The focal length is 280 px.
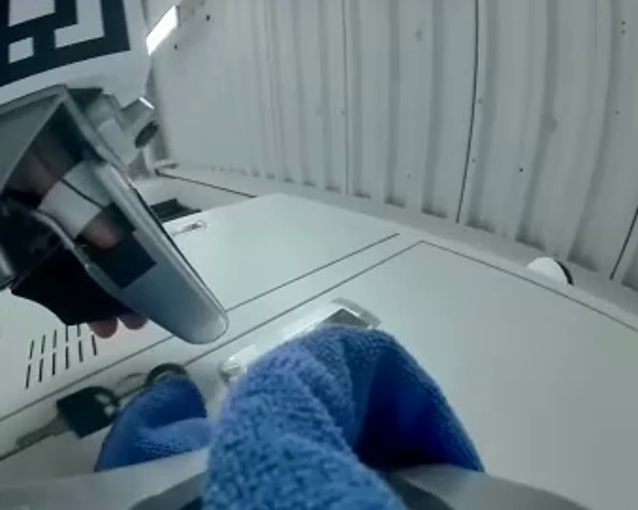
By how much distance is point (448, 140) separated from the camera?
1.215m

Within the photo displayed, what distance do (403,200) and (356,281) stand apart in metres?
1.361

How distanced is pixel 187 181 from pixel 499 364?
3496 mm

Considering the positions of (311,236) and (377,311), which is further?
(311,236)

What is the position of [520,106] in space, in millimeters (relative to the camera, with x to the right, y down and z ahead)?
(783, -597, 949)

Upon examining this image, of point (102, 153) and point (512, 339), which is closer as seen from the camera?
point (102, 153)

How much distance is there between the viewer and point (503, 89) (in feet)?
3.191

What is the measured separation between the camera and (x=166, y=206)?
11.341 ft

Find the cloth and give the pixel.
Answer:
(317, 505)

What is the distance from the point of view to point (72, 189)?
9.1 centimetres

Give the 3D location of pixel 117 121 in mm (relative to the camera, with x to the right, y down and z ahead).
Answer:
(-95, -67, 115)

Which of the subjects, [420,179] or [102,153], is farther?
[420,179]

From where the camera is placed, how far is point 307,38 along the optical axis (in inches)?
61.74

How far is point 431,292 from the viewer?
21.8 cm

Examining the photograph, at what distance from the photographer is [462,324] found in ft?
0.599

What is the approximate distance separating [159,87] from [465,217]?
4.278 m

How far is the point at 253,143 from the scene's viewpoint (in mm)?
2353
